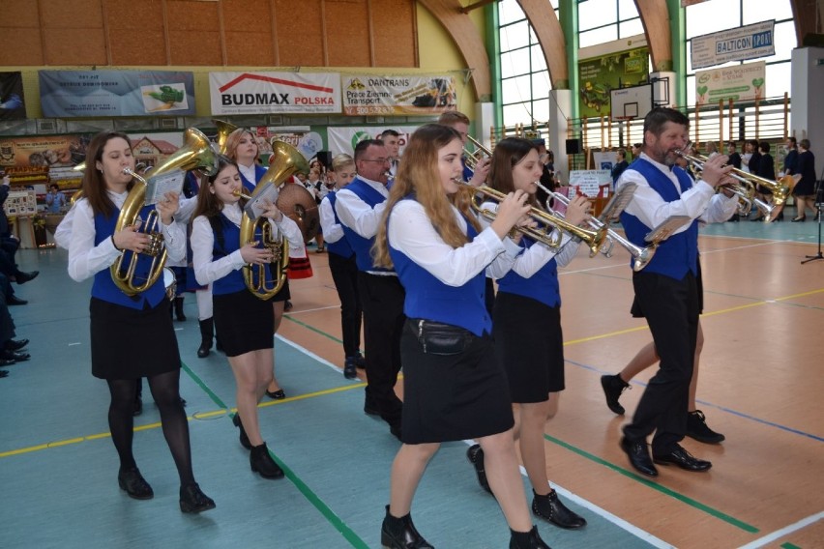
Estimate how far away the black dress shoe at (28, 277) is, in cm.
1090.6
